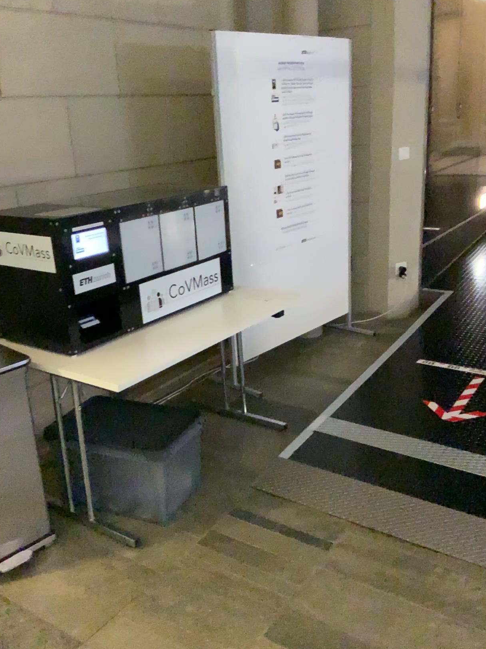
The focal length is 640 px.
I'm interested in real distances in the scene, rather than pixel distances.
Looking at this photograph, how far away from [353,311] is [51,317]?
2788 mm

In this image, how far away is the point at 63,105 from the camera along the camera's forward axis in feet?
10.4

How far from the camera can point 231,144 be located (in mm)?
3410

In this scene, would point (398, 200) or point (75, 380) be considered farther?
point (398, 200)

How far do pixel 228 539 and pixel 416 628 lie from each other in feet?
2.48

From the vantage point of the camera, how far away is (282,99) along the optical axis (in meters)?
3.63

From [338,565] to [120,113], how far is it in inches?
102

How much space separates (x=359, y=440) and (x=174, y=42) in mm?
2556

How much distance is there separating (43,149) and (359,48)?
2.31 m

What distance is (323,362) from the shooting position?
13.3ft

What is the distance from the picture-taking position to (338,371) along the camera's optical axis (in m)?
3.89

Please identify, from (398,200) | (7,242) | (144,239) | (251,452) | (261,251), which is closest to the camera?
(7,242)

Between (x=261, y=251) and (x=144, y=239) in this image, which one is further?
(x=261, y=251)

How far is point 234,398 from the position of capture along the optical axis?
3550 millimetres

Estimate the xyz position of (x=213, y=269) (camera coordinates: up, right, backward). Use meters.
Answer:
(0.26, -0.14, -2.99)

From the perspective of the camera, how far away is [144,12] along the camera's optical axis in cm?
353

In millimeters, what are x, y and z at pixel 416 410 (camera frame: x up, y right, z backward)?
(-435, 882, -3243)

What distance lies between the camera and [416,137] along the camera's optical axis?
4465 millimetres

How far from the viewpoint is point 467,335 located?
3873mm

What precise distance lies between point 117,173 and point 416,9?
7.68 feet

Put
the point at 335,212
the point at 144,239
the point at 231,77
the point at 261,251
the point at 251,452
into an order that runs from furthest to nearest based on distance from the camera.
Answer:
the point at 335,212 → the point at 261,251 → the point at 231,77 → the point at 251,452 → the point at 144,239

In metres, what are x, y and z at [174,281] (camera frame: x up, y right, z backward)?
(0.19, -0.30, -2.78)

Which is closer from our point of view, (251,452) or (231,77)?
(251,452)
